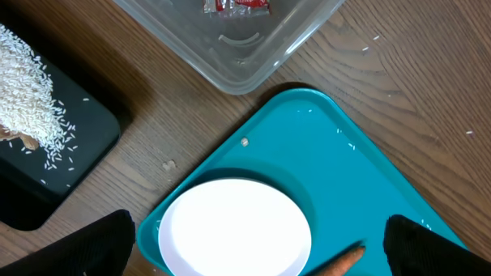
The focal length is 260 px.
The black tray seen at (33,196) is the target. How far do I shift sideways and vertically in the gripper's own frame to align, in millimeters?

left by 275 mm, then down by 137 mm

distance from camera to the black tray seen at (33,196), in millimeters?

317 mm

